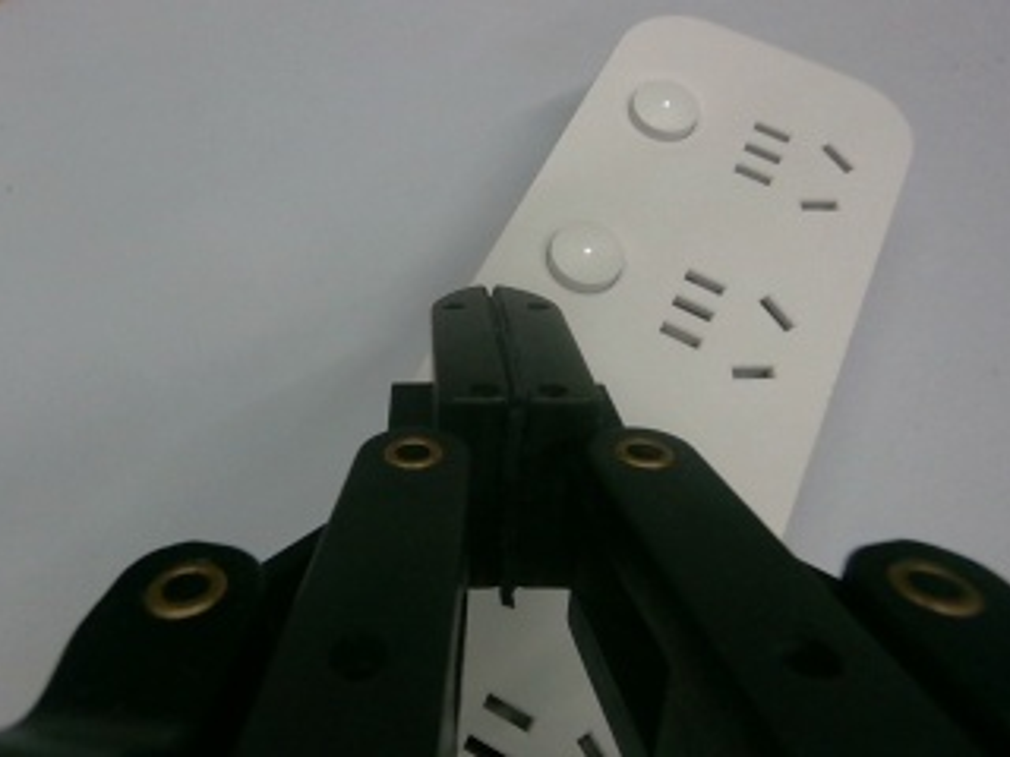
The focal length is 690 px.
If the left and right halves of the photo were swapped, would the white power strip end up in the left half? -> yes
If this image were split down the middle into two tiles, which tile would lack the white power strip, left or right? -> left
